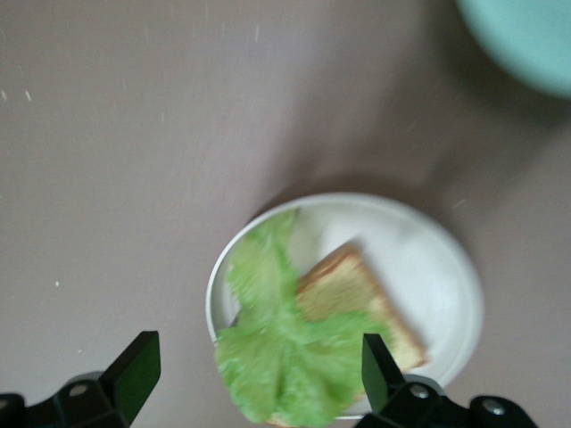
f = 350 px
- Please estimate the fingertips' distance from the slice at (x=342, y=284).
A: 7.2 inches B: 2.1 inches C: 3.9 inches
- C
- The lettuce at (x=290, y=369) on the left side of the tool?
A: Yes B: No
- B
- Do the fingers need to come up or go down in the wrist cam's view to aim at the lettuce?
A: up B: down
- B
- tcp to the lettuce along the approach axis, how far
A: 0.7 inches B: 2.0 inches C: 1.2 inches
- B
